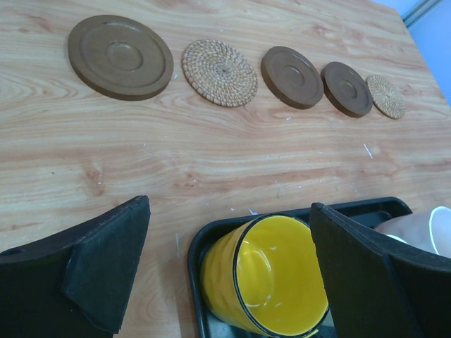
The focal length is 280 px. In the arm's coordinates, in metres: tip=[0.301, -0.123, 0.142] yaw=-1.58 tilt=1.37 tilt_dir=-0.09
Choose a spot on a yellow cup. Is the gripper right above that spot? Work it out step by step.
Yellow cup: pixel (262, 281)
Where the gripper would land: (172, 249)
Error right in the picture ≈ 0.091 m
Error up in the picture ≈ -0.022 m
Picture right, in the arm's axes = (cos(yaw), sin(yaw)) = (cos(-1.58), sin(-1.58)) = (-0.009, -1.000)
Picture up, in the arm's axes = (-sin(yaw), cos(yaw)) = (1.000, -0.009)
Move = error right · picture right + error up · picture up = 0.091 · (-0.009, -1.000) + (-0.022) · (1.000, -0.009) = (-0.023, -0.091) m
Goal = tip + move = (0.301, -0.123) + (-0.023, -0.091) = (0.278, -0.214) m
Distance to move = √((-0.023)² + (-0.091)²) = 0.094 m
Lined up (within 0.02 m)? 0.094 ≥ 0.02, so no
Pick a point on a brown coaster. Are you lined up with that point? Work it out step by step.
Brown coaster: pixel (118, 55)
Where the gripper would land: (172, 249)
Error right in the picture ≈ -0.091 m
Error up in the picture ≈ 0.197 m
Picture right, in the arm's axes = (cos(yaw), sin(yaw)) = (cos(-1.58), sin(-1.58)) = (-0.009, -1.000)
Picture up, in the arm's axes = (-sin(yaw), cos(yaw)) = (1.000, -0.009)
Move = error right · picture right + error up · picture up = -0.091 · (-0.009, -1.000) + 0.197 · (1.000, -0.009) = (0.198, 0.089) m
Goal = tip + move = (0.301, -0.123) + (0.198, 0.089) = (0.499, -0.034) m
Distance to move = √(0.198² + 0.089²) = 0.217 m
Lined up (within 0.02 m)? 0.217 ≥ 0.02, so no
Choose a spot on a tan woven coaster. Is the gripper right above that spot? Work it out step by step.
Tan woven coaster: pixel (218, 72)
Where the gripper would land: (172, 249)
Error right in the picture ≈ 0.029 m
Error up in the picture ≈ 0.228 m
Picture right, in the arm's axes = (cos(yaw), sin(yaw)) = (cos(-1.58), sin(-1.58)) = (-0.009, -1.000)
Picture up, in the arm's axes = (-sin(yaw), cos(yaw)) = (1.000, -0.009)
Move = error right · picture right + error up · picture up = 0.029 · (-0.009, -1.000) + 0.228 · (1.000, -0.009) = (0.228, -0.031) m
Goal = tip + move = (0.301, -0.123) + (0.228, -0.031) = (0.529, -0.154) m
Distance to move = √(0.228² + (-0.031)²) = 0.230 m
Lined up (within 0.02 m)? 0.230 ≥ 0.02, so no
